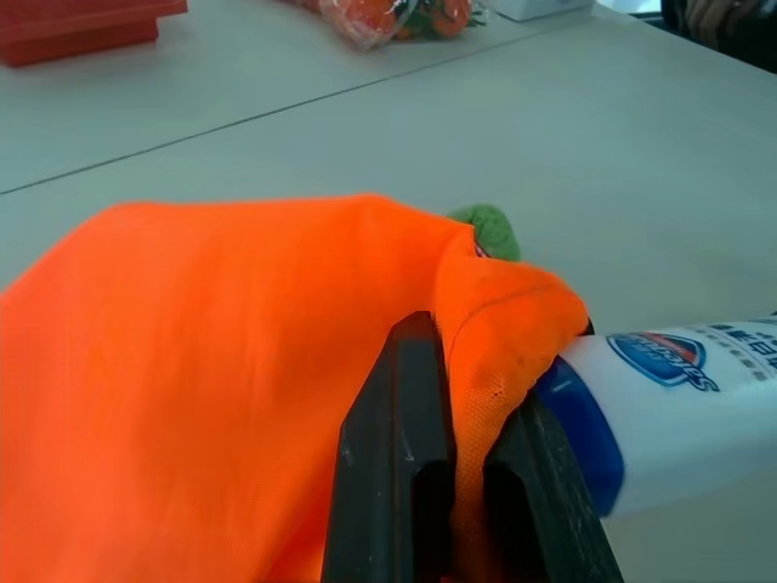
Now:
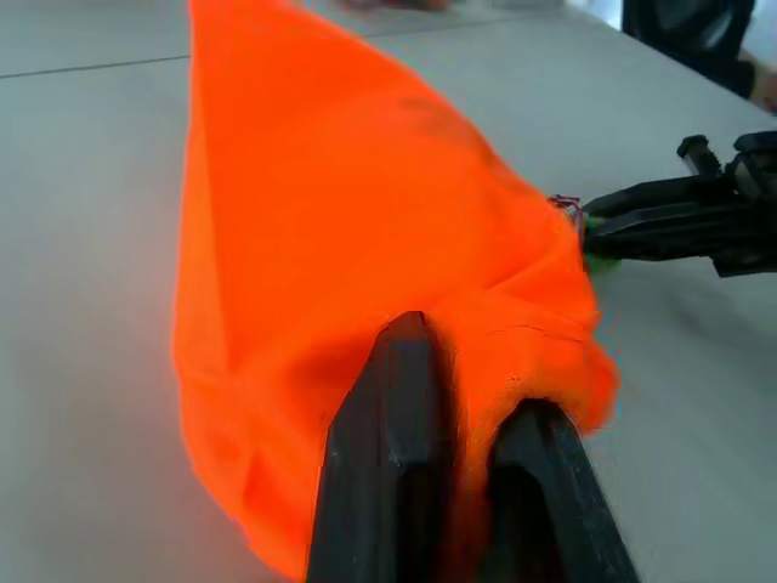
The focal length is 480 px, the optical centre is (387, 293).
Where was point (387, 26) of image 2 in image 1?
[395, 66]
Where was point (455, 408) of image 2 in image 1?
on the gripper
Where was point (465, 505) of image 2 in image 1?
on the gripper
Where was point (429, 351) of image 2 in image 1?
on the gripper
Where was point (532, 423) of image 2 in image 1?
on the gripper
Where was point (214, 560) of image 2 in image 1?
out of view
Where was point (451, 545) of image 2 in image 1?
on the gripper
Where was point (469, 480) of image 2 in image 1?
on the gripper
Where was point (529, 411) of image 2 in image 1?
on the gripper
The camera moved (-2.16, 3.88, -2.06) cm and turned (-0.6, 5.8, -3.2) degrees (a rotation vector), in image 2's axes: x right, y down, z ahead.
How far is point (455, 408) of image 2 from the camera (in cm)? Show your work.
Match in image 1: it moves with the camera, so can't triangulate
Depth: about 6.5 cm
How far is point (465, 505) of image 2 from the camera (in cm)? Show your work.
Match in image 1: it moves with the camera, so can't triangulate
Depth: about 6.1 cm
